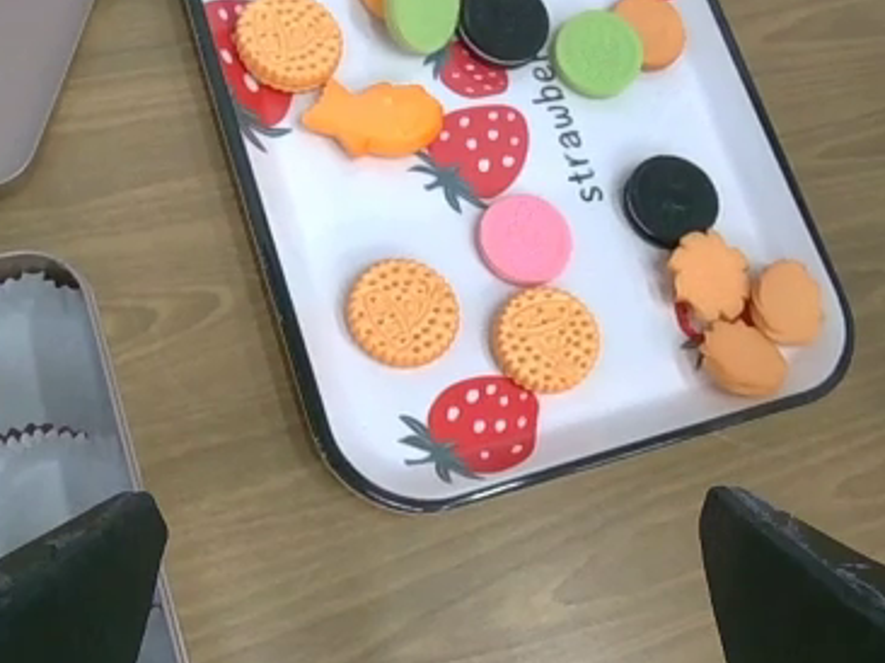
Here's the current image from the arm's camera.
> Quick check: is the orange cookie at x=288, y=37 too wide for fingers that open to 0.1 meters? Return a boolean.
false
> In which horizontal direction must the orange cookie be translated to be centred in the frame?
right
